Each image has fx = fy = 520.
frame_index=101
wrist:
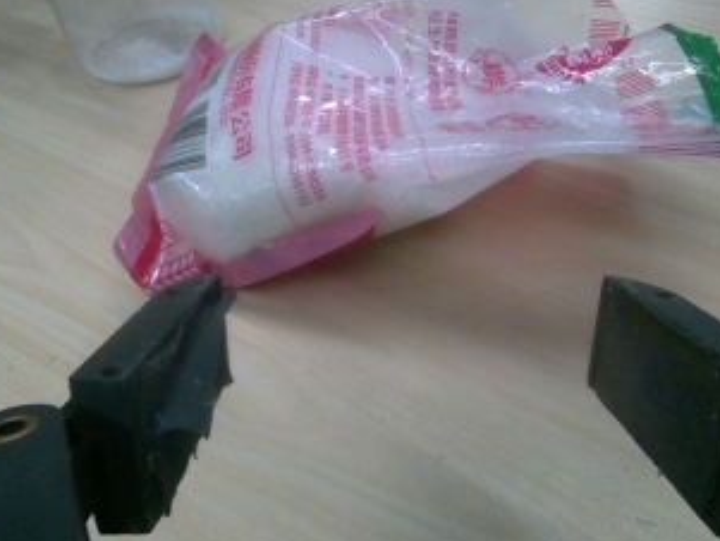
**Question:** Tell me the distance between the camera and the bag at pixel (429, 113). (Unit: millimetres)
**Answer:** 154 mm

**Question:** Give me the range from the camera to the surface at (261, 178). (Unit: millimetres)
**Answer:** 153 mm

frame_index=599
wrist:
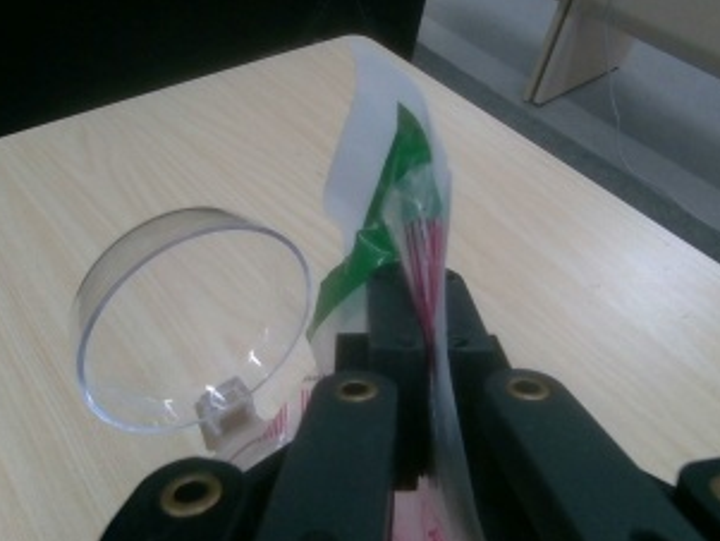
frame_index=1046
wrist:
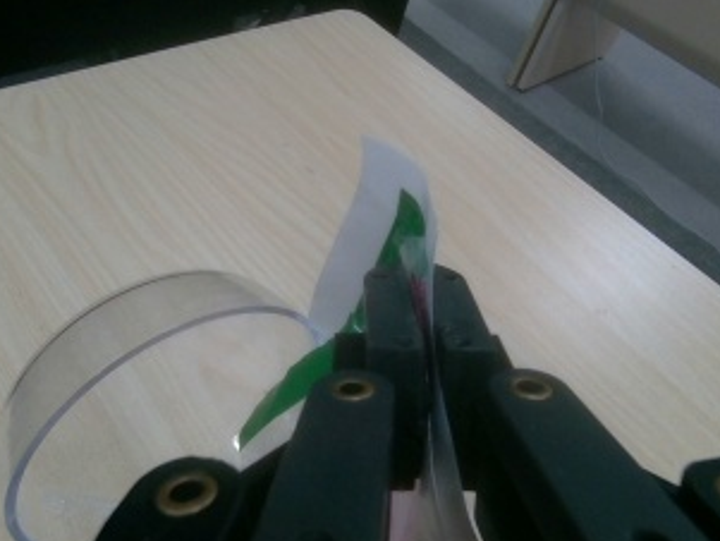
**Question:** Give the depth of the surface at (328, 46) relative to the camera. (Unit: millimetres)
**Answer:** 505 mm

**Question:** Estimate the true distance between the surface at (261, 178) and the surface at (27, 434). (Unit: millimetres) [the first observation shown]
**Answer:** 103 mm

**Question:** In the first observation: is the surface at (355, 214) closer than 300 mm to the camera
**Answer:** yes

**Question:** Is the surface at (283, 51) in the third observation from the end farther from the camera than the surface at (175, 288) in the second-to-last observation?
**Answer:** no

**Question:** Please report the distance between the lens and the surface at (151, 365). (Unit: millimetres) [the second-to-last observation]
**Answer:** 316 mm

